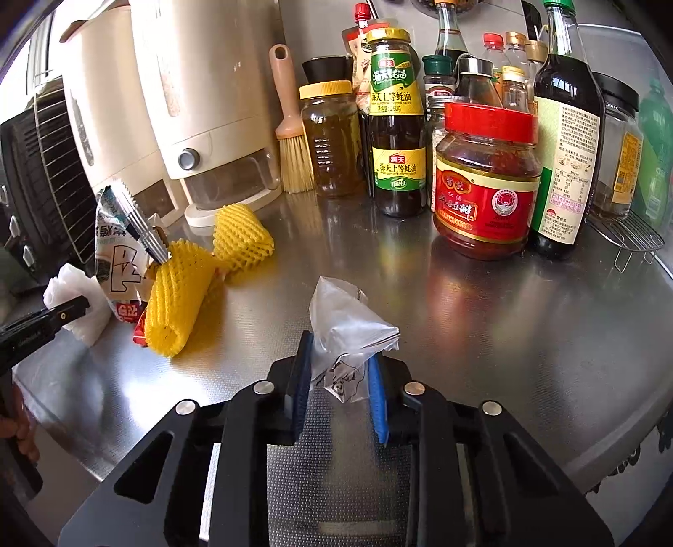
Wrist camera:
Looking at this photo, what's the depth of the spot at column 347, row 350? The spot at column 347, row 350 sits about 4.2in away.
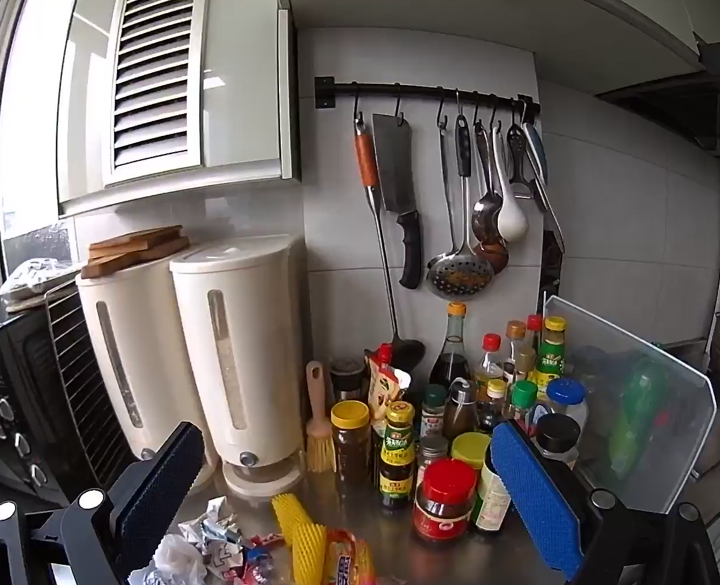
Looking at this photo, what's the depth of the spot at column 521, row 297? The spot at column 521, row 297 sits about 25.4in away.
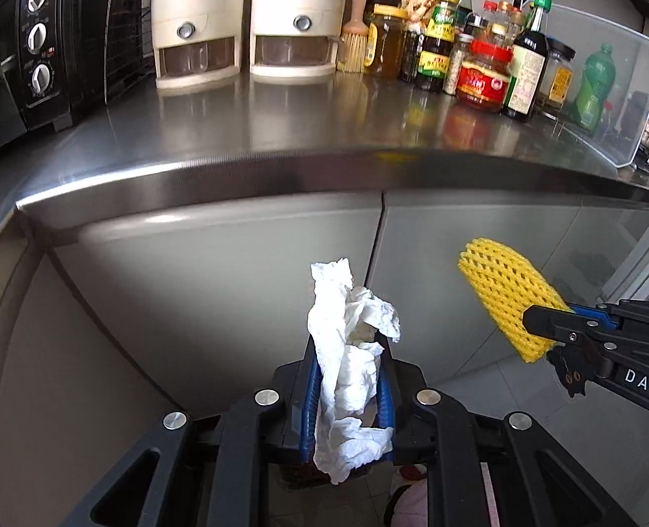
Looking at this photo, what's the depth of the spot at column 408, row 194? The spot at column 408, row 194 sits about 11.5in away.
